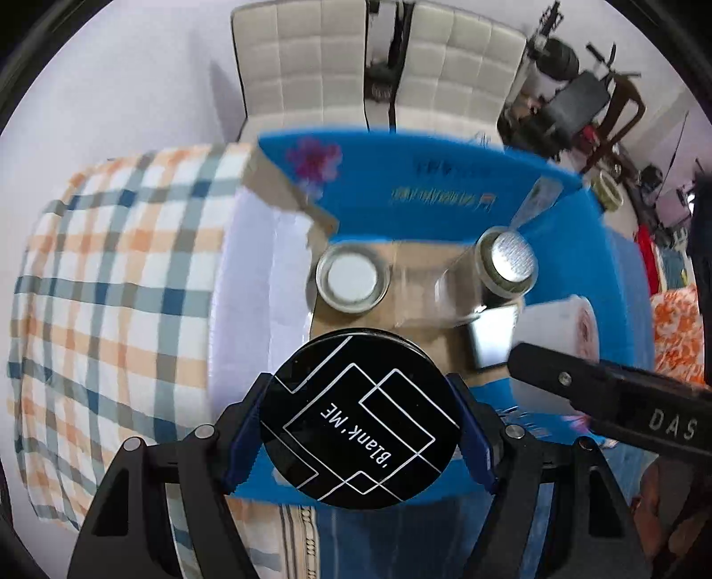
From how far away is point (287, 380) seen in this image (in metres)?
0.091

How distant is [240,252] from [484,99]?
967mm

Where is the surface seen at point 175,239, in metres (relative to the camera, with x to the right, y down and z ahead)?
(-0.211, -0.073, 0.259)

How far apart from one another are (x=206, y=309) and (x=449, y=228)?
25.8 cm

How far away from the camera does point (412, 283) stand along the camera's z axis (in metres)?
0.261

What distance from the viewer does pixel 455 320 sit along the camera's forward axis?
24.4 cm

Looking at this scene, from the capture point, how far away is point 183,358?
0.230 meters

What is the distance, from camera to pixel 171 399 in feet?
0.713

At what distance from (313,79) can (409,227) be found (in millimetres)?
730

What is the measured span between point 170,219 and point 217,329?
22.7 cm

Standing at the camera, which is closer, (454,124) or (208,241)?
(208,241)

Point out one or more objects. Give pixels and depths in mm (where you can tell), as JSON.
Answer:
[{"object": "open blue cardboard box", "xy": [445, 178], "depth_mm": 210}, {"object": "black round jar", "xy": [358, 419], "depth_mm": 88}, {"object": "checked cloth", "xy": [111, 290]}]

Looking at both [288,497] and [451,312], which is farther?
[451,312]

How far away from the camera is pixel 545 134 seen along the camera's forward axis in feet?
3.325

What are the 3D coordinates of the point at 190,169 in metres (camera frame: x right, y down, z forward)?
(-0.226, -0.179, 0.285)

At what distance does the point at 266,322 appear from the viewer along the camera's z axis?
0.204m

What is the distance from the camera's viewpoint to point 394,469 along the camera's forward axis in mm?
85

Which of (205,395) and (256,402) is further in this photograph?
(205,395)
